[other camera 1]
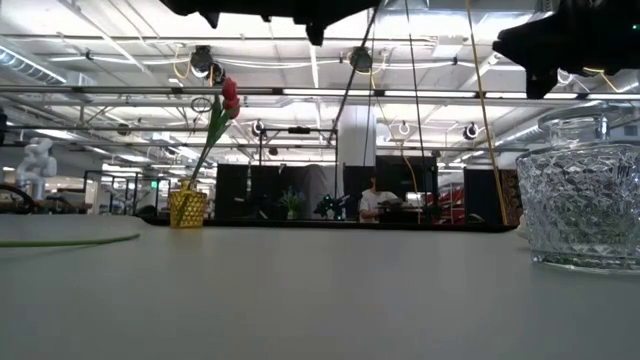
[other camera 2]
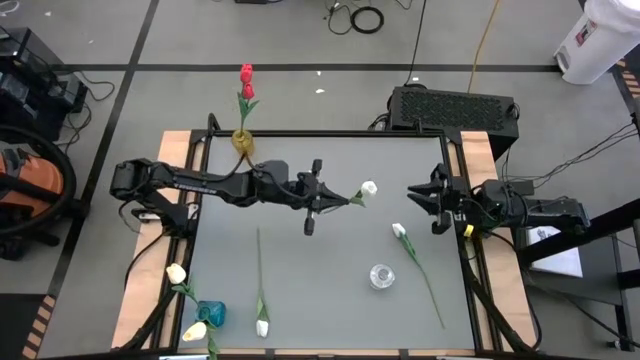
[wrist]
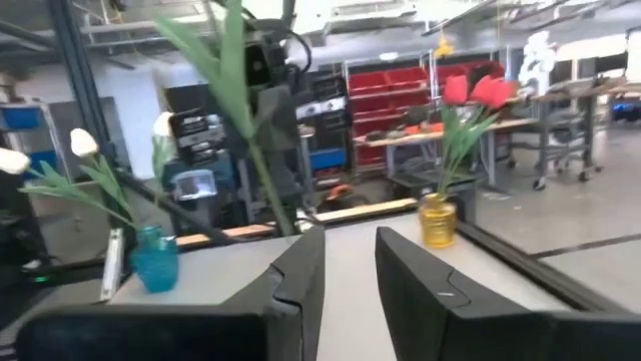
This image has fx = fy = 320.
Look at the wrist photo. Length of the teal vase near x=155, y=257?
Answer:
Along its longest axis, the teal vase near x=155, y=257 measures 12.9 centimetres.
